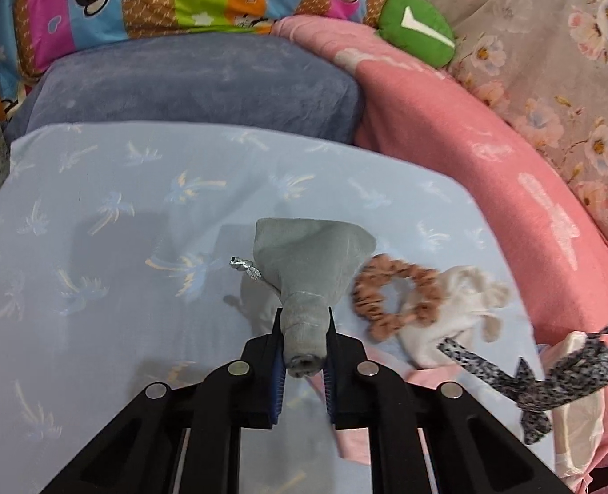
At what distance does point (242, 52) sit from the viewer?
1.684 ft

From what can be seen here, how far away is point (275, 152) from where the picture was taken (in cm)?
28.6

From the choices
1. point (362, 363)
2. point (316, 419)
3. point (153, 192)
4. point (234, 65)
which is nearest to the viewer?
point (362, 363)

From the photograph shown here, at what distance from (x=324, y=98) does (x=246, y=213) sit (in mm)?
430

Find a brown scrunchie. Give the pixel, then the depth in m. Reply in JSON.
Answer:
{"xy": [394, 291], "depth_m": 0.224}

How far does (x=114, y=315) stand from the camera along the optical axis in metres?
0.149

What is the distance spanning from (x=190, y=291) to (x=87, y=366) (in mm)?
94

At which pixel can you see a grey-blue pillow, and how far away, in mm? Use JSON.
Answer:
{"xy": [194, 85], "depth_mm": 364}

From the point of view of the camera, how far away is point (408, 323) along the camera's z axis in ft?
0.618

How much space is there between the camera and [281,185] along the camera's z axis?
0.258 m

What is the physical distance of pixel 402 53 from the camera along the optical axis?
2.405ft

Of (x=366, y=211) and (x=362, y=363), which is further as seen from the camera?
(x=366, y=211)

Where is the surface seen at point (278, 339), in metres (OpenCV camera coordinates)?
(-0.009, 0.034, 0.096)

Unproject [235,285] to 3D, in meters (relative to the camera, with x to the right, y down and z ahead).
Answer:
(-0.048, 0.027, 0.189)

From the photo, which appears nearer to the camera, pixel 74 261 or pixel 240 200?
pixel 74 261

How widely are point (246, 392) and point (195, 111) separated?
0.431 m

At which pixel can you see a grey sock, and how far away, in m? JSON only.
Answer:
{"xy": [311, 263], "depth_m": 0.132}

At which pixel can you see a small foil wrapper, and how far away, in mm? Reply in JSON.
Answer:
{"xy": [244, 266], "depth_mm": 163}

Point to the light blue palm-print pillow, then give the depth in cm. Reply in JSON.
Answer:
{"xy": [122, 231], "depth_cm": 18.5}

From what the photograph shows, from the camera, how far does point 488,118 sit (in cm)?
63.2

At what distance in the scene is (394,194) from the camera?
0.995 ft

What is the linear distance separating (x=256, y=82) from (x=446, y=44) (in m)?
0.918

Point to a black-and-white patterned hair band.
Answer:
(536, 382)
